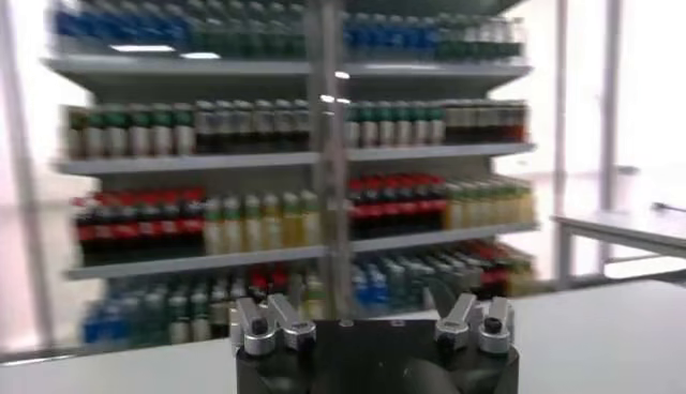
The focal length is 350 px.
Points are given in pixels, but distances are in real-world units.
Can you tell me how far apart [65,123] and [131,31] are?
38.9 cm

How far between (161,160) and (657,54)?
3.19 metres

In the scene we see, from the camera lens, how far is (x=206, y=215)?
51.32 inches

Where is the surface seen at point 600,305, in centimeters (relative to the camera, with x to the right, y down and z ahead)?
(44.5, 17.7, 60.4)

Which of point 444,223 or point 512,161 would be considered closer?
point 444,223

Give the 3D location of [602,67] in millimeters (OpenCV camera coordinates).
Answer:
(1762, -915, 2374)

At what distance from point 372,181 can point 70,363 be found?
3.826 ft

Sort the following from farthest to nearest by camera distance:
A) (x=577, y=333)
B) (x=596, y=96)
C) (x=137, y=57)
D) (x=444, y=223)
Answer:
(x=596, y=96) → (x=444, y=223) → (x=137, y=57) → (x=577, y=333)

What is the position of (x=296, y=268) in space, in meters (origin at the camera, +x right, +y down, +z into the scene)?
(-0.206, 0.288, 1.559)

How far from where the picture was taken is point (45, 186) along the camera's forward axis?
5.707 feet

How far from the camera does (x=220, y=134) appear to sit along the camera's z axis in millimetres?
1313

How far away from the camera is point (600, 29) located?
2.34m

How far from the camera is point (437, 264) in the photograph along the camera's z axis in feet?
5.09

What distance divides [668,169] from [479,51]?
6.938 feet

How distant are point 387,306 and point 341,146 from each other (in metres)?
0.68

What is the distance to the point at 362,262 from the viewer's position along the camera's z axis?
1.64 meters

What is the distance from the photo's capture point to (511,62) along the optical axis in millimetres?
1613

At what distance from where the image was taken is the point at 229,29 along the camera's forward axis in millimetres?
1299

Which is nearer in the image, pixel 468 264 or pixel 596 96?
pixel 468 264

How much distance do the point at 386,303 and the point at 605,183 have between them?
201.5cm

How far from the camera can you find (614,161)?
2447mm

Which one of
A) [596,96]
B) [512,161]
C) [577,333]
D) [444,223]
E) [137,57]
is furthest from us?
[596,96]
